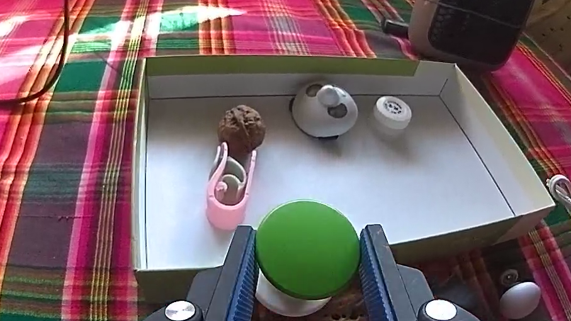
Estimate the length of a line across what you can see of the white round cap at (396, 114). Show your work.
True span ≈ 2.7 cm
Edges: (374, 107), (410, 119)
Span in the image = √((410 - 374)² + (119 - 107)²) = 38 px
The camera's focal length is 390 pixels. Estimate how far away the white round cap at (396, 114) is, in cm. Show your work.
Distance = focal length · true span / span in the image = 390 · 2.7 / 38 = 27.7 cm
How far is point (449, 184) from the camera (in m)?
0.253
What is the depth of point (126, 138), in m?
0.224
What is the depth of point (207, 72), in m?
0.248
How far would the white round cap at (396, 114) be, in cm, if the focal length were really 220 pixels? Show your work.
Distance = focal length · true span / span in the image = 220 · 2.7 / 38 = 15.6 cm
